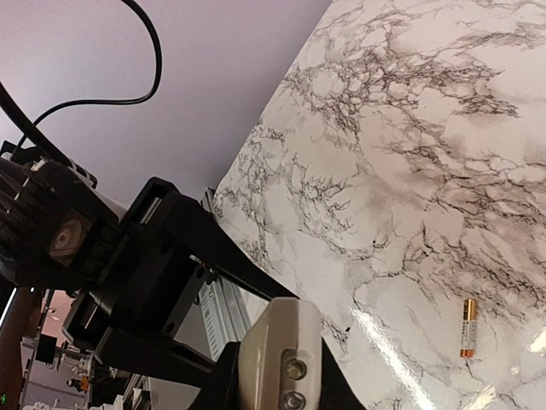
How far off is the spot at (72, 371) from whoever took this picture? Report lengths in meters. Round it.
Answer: about 2.33 meters
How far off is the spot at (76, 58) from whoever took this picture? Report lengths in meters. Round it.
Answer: about 0.53 meters
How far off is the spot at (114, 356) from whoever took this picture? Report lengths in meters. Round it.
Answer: about 0.11 meters
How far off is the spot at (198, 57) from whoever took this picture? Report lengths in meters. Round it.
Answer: about 0.62 meters
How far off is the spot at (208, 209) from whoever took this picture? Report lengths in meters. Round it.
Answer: about 0.74 meters
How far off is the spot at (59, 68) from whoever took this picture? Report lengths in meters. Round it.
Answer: about 0.53 meters
